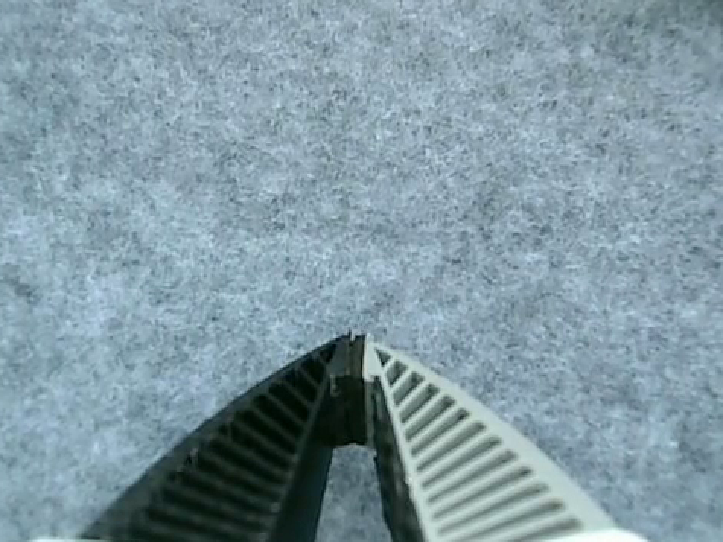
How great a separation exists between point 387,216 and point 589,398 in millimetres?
49

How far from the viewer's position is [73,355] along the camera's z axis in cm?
13.0

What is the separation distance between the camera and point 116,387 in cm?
12.9

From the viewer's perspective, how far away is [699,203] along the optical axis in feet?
0.41

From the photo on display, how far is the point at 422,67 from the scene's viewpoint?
4.99 inches

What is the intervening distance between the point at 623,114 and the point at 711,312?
39mm

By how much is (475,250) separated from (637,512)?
5.4 cm

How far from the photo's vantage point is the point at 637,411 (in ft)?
0.41

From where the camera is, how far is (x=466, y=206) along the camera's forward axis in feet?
0.41

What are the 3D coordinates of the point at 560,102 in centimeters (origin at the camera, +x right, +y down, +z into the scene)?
(3.7, -3.1, 12.5)

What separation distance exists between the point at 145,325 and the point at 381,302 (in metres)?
0.04

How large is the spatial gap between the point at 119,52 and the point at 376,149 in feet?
0.17

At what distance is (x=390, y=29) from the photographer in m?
0.13

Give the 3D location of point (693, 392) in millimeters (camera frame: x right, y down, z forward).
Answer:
(59, 22, 123)

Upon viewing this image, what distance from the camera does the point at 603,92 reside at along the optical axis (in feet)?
0.41

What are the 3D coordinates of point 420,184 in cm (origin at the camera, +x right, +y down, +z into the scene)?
(1.1, -1.6, 12.6)

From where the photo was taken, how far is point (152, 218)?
0.424ft
